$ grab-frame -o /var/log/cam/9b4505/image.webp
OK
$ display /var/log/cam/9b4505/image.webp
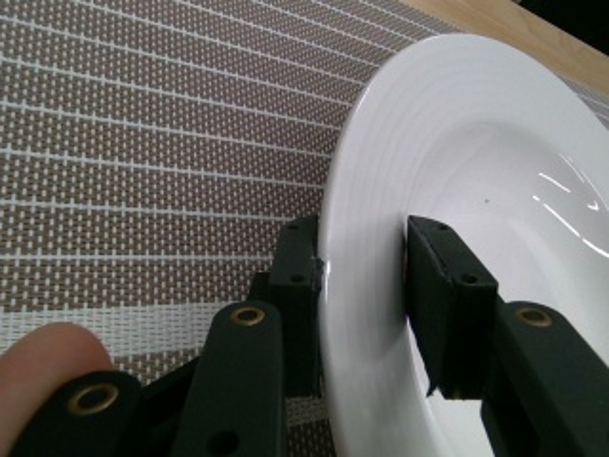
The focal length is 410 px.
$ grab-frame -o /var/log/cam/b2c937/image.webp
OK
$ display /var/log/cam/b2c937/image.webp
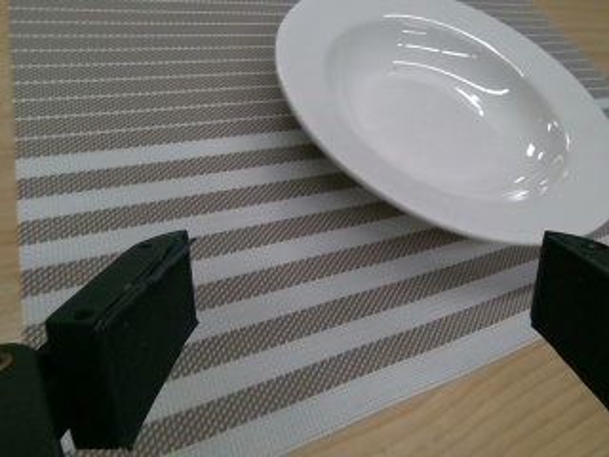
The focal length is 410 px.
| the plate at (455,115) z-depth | 26.5 centimeters. |
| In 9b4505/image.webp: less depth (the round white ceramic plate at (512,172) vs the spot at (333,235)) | The spot at (333,235). |
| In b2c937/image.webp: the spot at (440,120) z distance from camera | 25.9 centimeters. |
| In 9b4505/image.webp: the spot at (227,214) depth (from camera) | 12.1 centimeters. |
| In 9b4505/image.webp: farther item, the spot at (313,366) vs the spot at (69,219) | The spot at (69,219). |
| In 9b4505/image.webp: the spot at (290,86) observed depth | 15.2 centimeters. |
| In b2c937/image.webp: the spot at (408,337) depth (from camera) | 17.8 centimeters. |
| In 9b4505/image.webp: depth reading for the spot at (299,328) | 7.7 centimeters. |
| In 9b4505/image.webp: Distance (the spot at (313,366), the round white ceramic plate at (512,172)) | 13.2 centimeters. |
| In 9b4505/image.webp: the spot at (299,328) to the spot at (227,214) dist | 5.4 centimeters. |
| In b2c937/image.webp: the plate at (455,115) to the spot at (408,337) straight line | 16.0 centimeters. |
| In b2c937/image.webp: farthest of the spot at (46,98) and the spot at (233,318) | The spot at (46,98). |
